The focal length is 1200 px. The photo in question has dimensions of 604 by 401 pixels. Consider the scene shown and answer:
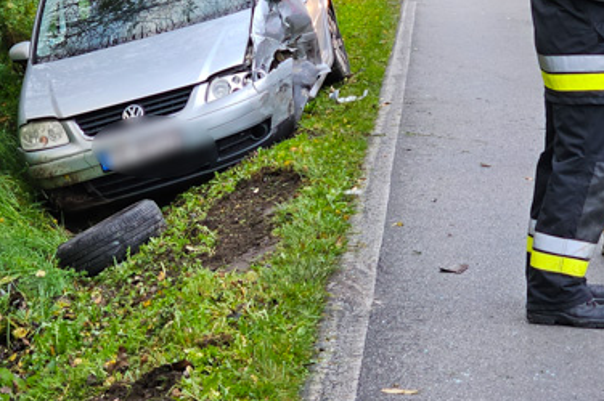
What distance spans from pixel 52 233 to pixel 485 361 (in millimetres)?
3651

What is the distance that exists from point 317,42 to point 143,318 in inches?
160

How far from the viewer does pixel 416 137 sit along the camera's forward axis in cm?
862

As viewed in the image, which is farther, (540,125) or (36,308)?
(540,125)

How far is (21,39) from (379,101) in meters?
2.94

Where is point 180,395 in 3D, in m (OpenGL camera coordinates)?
(-0.45, -0.71, -4.44)

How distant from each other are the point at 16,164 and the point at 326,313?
12.3ft

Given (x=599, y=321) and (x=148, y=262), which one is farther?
(x=148, y=262)

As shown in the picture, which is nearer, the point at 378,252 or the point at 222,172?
the point at 378,252

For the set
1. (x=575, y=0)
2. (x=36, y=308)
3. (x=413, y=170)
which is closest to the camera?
(x=575, y=0)

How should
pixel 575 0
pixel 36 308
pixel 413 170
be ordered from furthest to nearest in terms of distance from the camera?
pixel 413 170 → pixel 36 308 → pixel 575 0

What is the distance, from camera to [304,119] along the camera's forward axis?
9.09 metres

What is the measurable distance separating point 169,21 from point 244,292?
124 inches

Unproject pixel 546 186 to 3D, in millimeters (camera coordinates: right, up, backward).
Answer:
(990, 58, -4943)

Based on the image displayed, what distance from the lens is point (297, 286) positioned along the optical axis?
5.53 meters

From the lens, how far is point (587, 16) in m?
4.71

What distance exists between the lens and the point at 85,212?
829 centimetres

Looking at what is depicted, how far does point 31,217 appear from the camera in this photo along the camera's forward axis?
7.78 metres

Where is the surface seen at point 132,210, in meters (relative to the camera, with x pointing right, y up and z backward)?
(-0.99, -0.06, -6.97)

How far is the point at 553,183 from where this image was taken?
15.9ft

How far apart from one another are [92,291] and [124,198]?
137 centimetres

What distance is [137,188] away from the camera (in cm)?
763

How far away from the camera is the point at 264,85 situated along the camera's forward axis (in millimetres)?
7798
